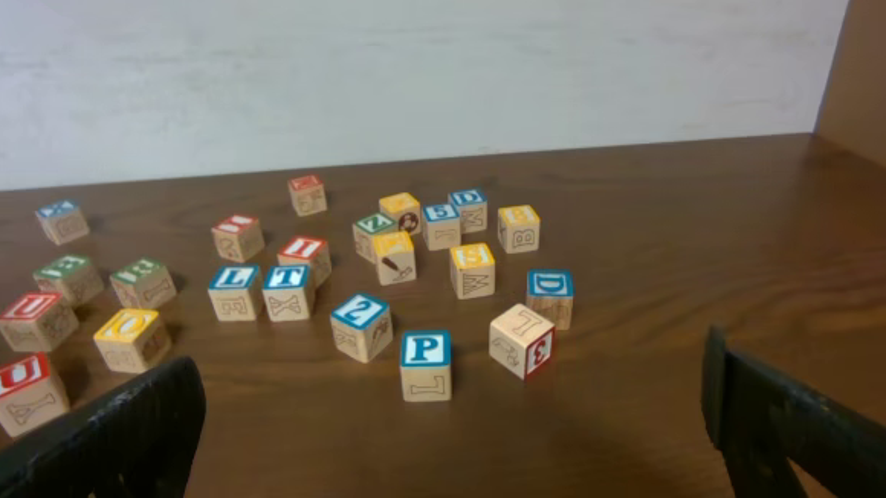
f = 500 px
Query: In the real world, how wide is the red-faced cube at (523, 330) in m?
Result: 0.042 meters
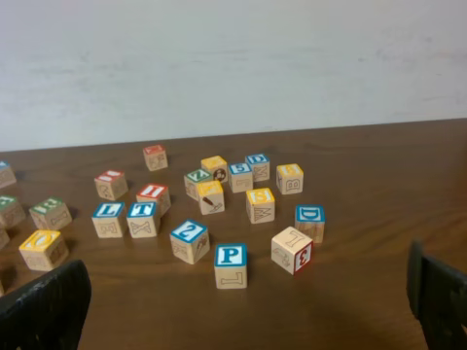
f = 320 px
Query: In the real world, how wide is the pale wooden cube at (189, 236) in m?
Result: 0.046 meters
